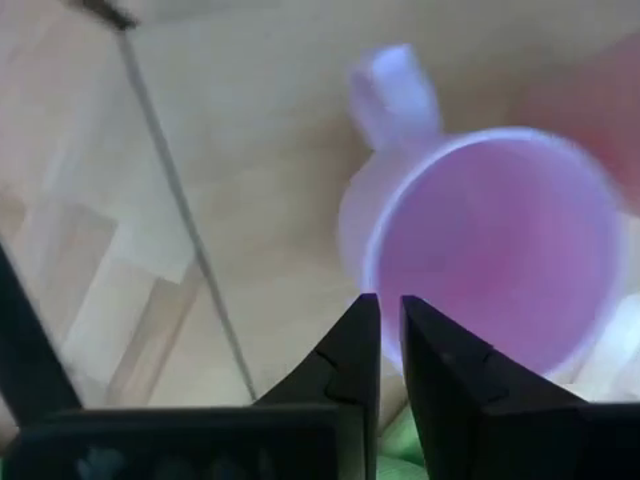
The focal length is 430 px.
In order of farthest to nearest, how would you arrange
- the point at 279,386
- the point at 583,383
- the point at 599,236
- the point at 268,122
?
the point at 583,383 > the point at 268,122 > the point at 599,236 > the point at 279,386

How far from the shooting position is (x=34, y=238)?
0.252 meters

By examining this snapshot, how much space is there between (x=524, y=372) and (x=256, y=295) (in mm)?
216

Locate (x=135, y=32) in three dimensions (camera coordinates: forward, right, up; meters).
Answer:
(0.233, -0.095, 0.108)

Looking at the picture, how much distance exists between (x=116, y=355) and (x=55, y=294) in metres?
0.049

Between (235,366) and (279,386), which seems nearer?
(279,386)

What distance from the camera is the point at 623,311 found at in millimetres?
293

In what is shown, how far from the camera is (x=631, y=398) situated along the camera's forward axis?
1.015 feet

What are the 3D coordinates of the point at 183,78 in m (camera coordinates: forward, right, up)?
(0.238, -0.072, 0.087)

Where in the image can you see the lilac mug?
[495, 254]

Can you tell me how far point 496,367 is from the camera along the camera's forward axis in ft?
0.217

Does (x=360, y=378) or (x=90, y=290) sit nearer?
(x=360, y=378)

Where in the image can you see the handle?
[387,80]

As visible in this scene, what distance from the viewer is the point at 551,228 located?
0.482 feet

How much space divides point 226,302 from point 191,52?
0.141 meters

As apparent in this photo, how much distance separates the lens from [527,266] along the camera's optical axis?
0.522 feet

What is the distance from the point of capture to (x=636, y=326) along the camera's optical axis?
0.296 meters

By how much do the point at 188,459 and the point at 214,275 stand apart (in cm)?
23.3

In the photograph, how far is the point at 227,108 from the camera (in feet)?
0.793
